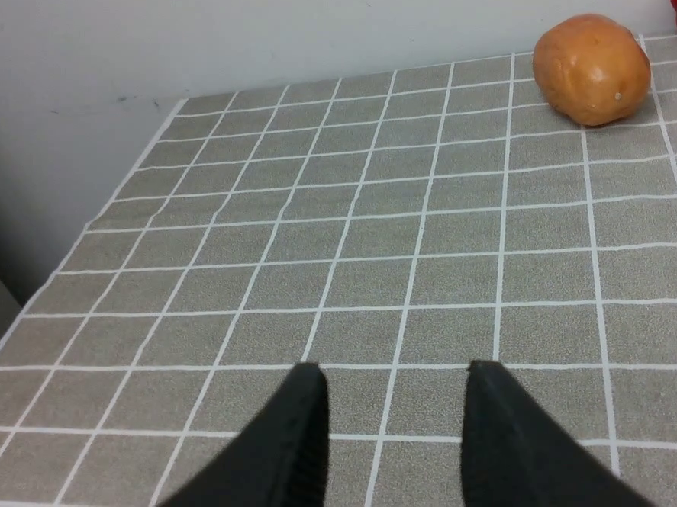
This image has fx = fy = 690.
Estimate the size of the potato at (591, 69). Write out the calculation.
True span ~ 7.3 cm
Opposite edges: (564, 21), (620, 119)
Span in pixels = sqrt((620 - 564)**2 + (119 - 21)**2) = 113 px
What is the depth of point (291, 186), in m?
0.46
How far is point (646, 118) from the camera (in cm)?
43.0
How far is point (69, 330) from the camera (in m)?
0.39
